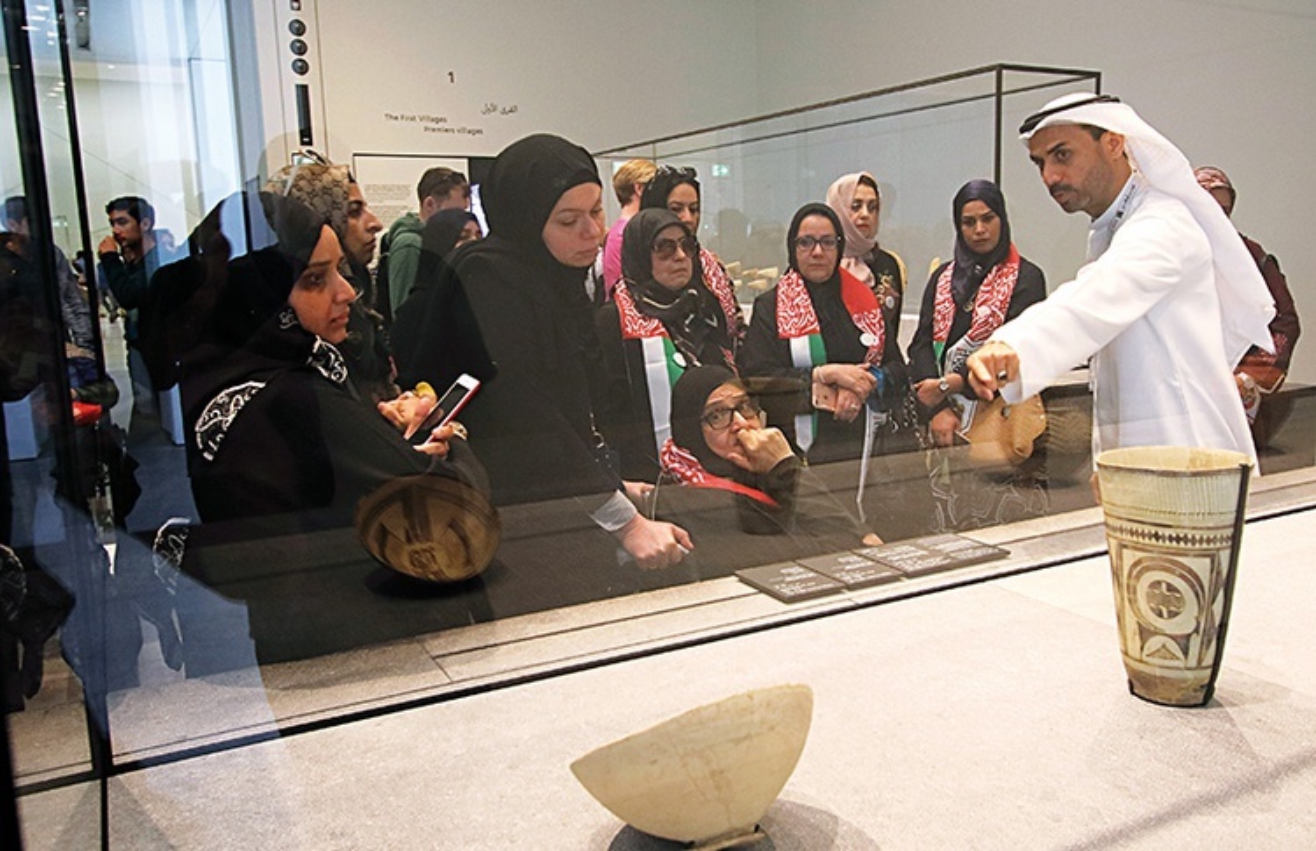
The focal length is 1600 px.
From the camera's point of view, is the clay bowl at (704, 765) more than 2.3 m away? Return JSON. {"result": false}
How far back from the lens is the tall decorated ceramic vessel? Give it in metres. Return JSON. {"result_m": 1.72}
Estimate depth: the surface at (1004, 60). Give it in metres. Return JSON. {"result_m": 2.44}
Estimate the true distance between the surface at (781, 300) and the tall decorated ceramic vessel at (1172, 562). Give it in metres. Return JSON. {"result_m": 0.89}
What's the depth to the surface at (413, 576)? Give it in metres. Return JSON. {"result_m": 2.08}
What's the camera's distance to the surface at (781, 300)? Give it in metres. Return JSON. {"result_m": 2.45}
